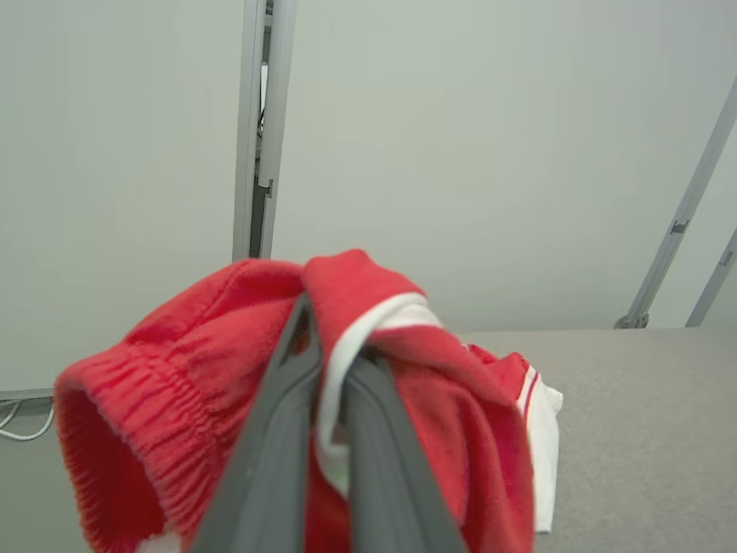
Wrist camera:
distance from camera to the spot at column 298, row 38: 63 cm
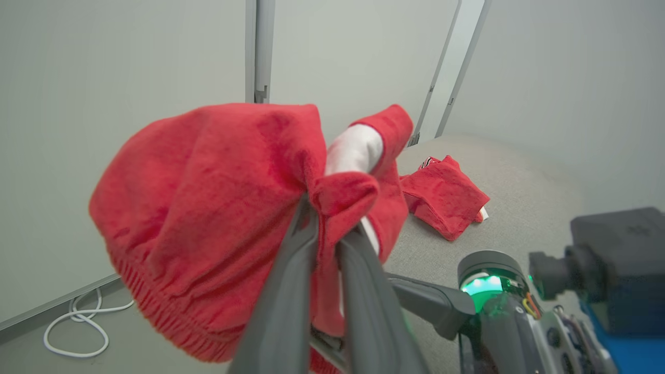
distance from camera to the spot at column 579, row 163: 102 cm
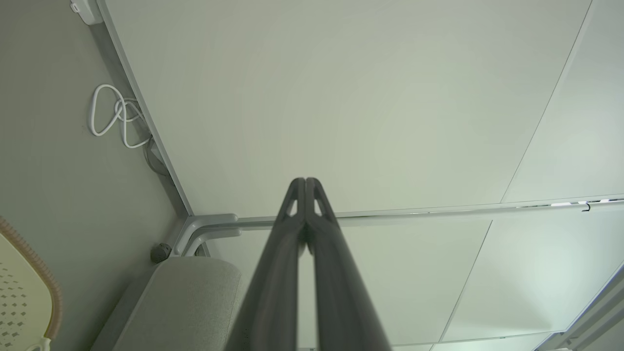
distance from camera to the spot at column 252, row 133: 72 cm
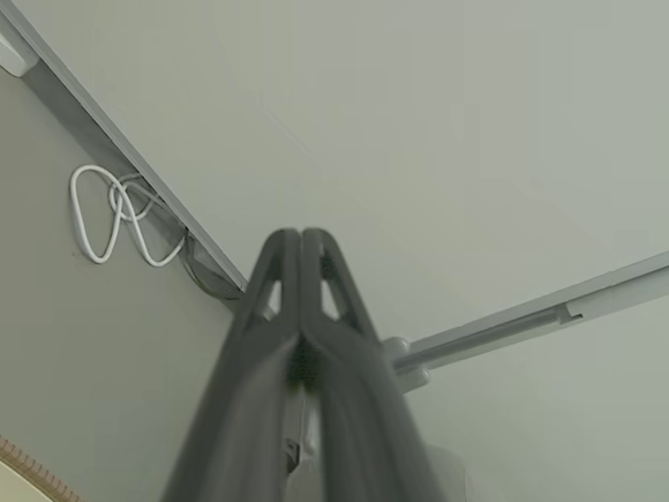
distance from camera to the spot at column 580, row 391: 98 cm
